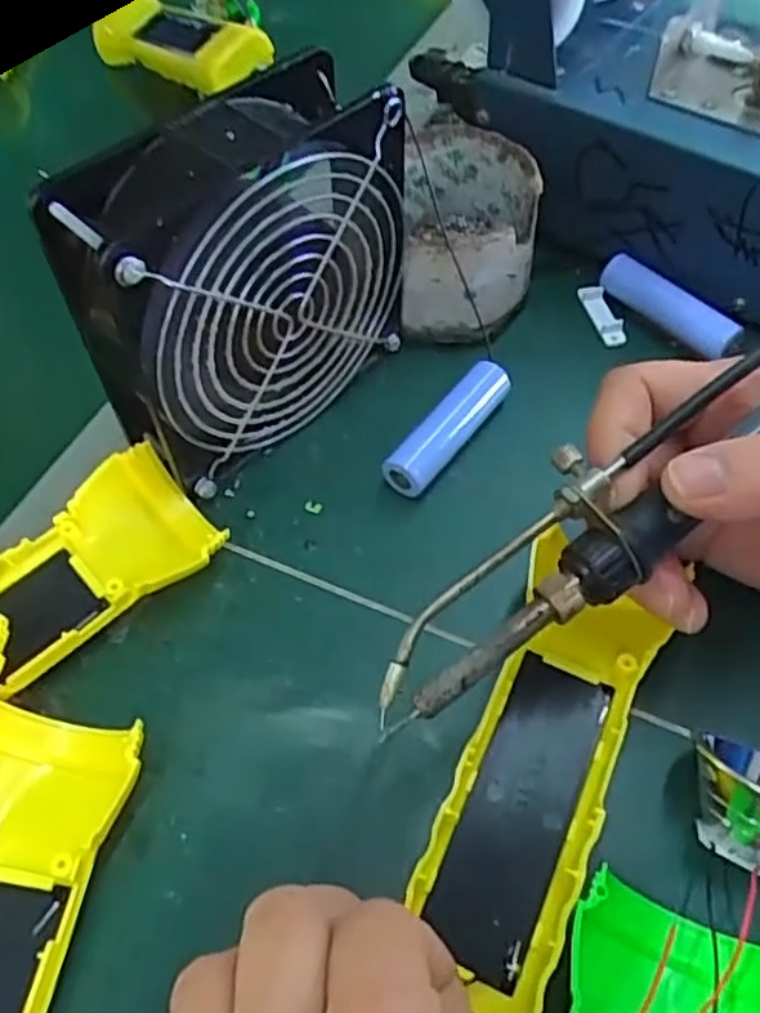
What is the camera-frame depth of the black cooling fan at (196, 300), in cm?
28.7
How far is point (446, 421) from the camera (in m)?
0.306
